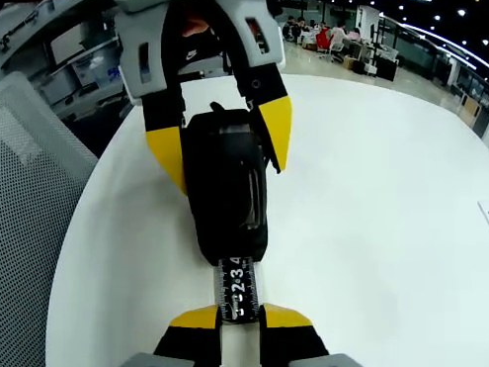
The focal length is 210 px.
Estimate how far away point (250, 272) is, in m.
0.131
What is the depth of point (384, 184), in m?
0.194
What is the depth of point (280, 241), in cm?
15.7
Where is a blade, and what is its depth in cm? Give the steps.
Location: (237, 286)
Edges: (221, 291), (256, 289)
Size in the image = √((256 - 221)² + (291 - 289)²) = 35 px
True size ≈ 2.1 cm
Depth = focal length · true size / size in the image = 210 · 2.1 / 35 = 12.6 cm
